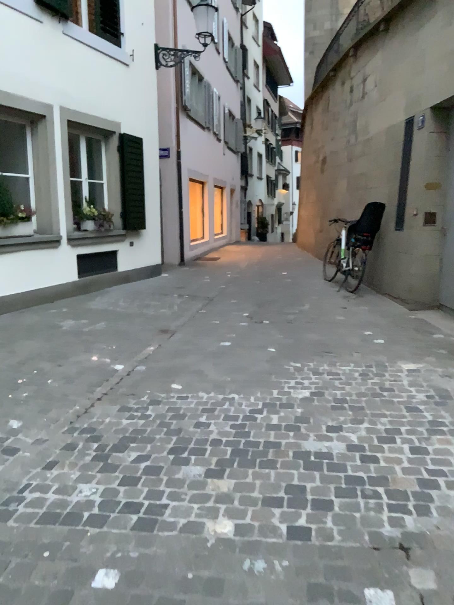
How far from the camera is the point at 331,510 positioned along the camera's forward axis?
2.17 m

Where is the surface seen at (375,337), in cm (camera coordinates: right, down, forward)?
(143, 40, 482)

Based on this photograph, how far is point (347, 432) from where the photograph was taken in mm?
2885

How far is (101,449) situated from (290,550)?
128 cm

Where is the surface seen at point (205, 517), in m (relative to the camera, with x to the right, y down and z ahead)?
(-0.09, 0.95, 2.16)

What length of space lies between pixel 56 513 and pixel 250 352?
8.34 feet

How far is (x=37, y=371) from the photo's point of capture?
159 inches

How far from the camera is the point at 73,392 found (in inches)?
143

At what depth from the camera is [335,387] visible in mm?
3598

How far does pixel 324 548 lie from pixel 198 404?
1.58 metres

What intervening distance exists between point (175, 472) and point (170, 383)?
1.31 meters

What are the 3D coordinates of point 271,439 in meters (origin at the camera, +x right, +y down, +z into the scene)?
(0.26, 0.81, 2.84)

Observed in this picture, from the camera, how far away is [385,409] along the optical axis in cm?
318

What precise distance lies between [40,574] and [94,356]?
8.71ft

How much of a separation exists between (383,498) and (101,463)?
1403mm

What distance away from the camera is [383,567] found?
1.83 m

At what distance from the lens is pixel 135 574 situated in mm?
1832

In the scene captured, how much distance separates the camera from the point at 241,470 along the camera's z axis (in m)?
2.53
